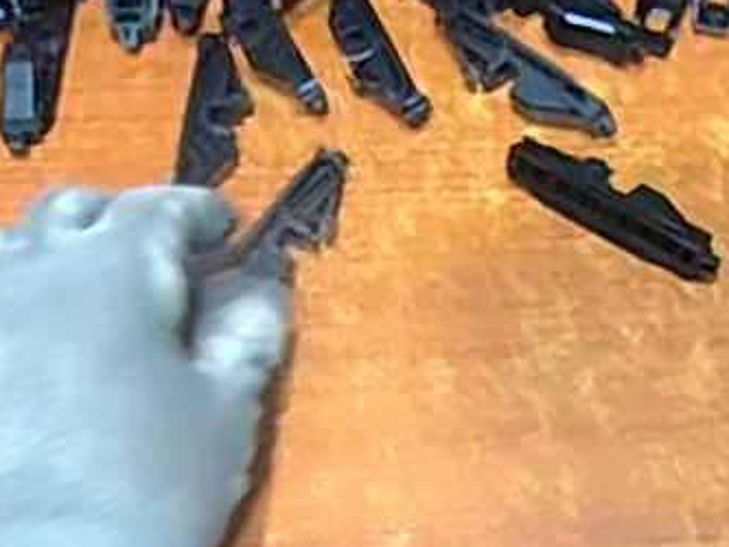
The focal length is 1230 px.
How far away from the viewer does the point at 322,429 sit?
387 mm

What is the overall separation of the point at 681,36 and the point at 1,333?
0.276m

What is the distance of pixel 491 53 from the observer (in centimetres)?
45.1

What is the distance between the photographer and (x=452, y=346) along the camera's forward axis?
1.316 feet

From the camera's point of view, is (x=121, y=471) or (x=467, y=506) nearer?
(x=121, y=471)

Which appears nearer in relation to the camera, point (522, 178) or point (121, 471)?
point (121, 471)

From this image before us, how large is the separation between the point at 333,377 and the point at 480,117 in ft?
0.390

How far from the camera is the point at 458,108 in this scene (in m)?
0.456

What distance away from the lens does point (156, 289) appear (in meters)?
0.329

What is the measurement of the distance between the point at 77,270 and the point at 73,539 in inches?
2.72

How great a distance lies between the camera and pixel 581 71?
18.01 inches

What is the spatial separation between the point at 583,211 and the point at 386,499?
0.122 m

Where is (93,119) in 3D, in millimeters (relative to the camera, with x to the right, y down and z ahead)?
(-97, -56, 468)

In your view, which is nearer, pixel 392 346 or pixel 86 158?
pixel 392 346

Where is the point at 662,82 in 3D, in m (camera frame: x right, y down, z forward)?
(0.111, -0.072, 0.454)

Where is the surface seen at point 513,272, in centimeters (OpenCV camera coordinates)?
(5.0, 0.0, 41.5)

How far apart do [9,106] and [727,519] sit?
28.8 centimetres

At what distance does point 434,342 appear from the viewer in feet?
1.321

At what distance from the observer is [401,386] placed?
1.292 feet

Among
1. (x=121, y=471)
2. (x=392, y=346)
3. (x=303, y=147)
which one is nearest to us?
(x=121, y=471)

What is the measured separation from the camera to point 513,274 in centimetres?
41.4

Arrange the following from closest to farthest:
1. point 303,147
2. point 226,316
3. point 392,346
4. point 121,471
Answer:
1. point 121,471
2. point 226,316
3. point 392,346
4. point 303,147

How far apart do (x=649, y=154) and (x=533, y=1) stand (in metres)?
0.078
